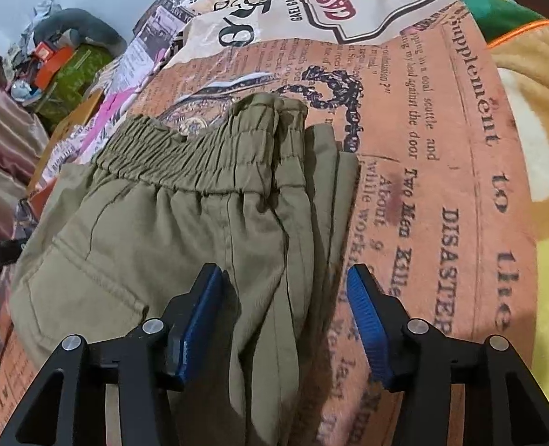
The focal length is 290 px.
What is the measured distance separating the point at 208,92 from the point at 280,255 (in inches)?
8.57

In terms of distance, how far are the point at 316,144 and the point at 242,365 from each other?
0.120 metres

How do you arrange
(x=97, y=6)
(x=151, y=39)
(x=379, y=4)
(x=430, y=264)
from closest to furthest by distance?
(x=430, y=264), (x=379, y=4), (x=151, y=39), (x=97, y=6)

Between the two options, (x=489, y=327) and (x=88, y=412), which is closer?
(x=88, y=412)

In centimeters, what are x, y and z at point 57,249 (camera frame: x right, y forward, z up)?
(-15.0, 15.7, -2.1)

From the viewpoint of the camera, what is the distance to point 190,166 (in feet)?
0.534

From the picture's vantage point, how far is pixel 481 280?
10.3cm

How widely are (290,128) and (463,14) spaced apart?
0.203 meters

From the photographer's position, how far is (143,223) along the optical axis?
147 millimetres

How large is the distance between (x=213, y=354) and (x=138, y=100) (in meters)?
0.355

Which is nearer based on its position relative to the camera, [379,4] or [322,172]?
[322,172]

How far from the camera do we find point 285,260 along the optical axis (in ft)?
0.403

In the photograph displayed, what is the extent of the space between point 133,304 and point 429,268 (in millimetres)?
139

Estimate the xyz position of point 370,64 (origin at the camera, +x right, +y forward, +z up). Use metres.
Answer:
(0.080, 0.205, 0.132)

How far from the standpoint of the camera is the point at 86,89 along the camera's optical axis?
942mm

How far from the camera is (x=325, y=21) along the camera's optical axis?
0.254 meters

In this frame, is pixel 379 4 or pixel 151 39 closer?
pixel 379 4

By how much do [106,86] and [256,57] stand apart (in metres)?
0.891

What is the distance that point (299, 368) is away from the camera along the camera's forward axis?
0.105m

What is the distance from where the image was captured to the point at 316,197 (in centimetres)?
14.1

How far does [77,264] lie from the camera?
14.5 centimetres

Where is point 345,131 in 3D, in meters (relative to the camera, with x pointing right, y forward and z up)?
(0.045, 0.171, 0.057)

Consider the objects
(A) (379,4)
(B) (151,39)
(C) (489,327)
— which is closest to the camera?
(C) (489,327)
